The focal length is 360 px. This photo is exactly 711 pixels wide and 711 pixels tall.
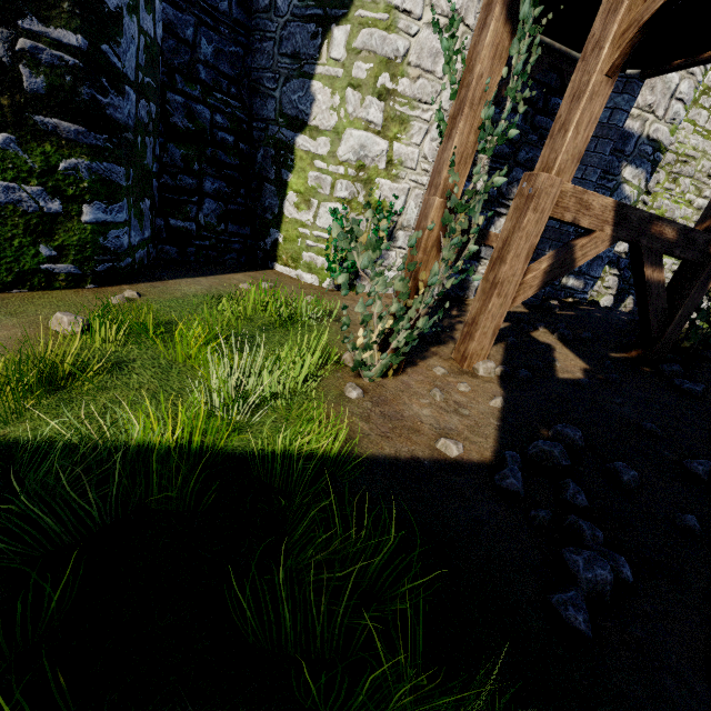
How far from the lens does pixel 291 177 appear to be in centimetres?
715

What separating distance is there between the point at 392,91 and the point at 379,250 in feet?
15.4

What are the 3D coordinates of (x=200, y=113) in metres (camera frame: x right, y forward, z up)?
(-2.81, 6.46, 4.39)

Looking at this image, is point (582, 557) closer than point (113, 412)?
Yes

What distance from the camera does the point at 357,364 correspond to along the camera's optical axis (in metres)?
3.92

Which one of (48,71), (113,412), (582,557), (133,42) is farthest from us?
(133,42)

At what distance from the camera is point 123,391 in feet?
9.46

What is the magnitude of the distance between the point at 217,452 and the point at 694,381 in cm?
653

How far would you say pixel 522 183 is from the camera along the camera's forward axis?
4.35 metres

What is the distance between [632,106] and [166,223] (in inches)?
351

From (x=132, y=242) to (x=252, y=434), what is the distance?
411 centimetres

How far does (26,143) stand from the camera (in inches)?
139

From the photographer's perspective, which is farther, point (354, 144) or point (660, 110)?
point (660, 110)

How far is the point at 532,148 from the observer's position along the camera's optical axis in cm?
714

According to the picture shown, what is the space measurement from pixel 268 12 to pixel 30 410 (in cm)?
795

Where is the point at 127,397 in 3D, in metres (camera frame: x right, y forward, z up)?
(-1.82, 2.83, -0.33)

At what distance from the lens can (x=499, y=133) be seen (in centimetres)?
338

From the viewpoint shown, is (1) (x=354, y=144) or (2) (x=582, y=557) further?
(1) (x=354, y=144)

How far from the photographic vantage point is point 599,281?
11406mm

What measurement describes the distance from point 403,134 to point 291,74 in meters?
2.40

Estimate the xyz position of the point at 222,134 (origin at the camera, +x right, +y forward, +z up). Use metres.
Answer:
(-2.56, 6.85, 4.25)

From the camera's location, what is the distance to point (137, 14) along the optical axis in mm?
4293

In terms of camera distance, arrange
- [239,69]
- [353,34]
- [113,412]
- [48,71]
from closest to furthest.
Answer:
[113,412] → [48,71] → [353,34] → [239,69]
